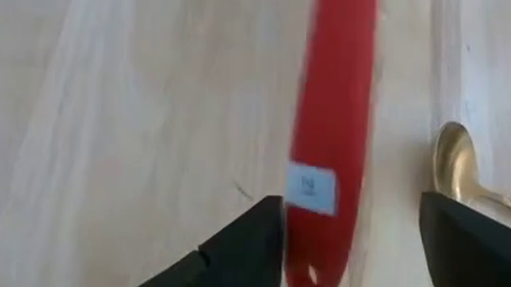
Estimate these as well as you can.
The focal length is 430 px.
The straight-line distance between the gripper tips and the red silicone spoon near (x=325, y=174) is 0.7 in.
